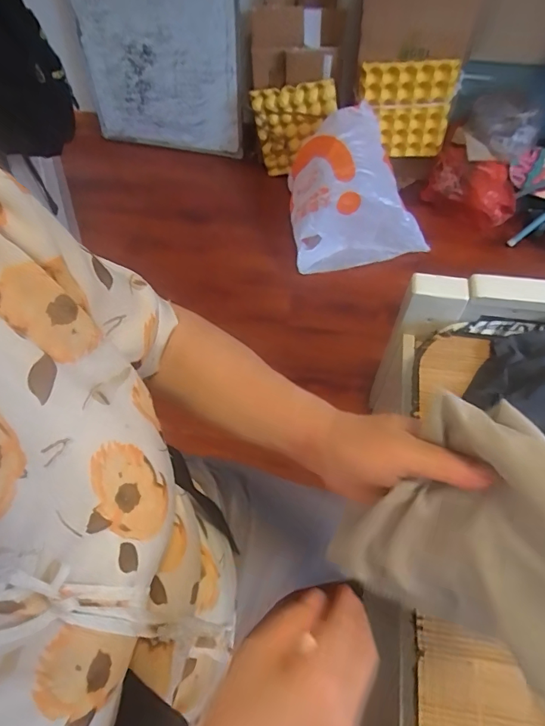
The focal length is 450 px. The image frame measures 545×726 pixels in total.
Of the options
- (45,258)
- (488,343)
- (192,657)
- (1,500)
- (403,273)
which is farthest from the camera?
(403,273)

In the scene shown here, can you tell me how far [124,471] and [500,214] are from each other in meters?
1.520

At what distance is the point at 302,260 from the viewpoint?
56.71 inches

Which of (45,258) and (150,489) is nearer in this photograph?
(45,258)

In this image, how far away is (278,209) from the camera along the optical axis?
158.4cm

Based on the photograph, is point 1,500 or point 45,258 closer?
point 1,500

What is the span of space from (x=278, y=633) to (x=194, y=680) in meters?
0.156

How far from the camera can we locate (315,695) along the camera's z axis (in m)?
0.242

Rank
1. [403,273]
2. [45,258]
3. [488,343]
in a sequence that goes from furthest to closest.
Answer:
[403,273]
[488,343]
[45,258]

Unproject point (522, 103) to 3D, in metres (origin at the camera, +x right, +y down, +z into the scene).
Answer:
(0.815, -0.846, 1.461)

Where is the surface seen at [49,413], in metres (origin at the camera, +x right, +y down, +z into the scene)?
(-0.128, 0.029, 0.258)

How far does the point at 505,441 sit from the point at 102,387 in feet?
0.819

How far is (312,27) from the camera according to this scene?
151.8 centimetres

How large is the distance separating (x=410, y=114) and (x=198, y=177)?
750mm

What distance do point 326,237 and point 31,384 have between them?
4.227ft

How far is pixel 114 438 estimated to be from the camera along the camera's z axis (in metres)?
0.297

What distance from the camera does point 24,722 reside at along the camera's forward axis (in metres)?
0.219

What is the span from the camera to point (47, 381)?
10.29 inches

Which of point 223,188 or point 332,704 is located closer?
point 332,704

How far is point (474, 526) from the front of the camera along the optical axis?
264 mm

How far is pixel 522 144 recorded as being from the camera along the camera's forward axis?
146.8 centimetres

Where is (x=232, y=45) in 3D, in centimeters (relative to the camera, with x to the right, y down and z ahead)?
(-13.8, -108.9, 153.5)

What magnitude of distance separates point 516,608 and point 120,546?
0.242 m
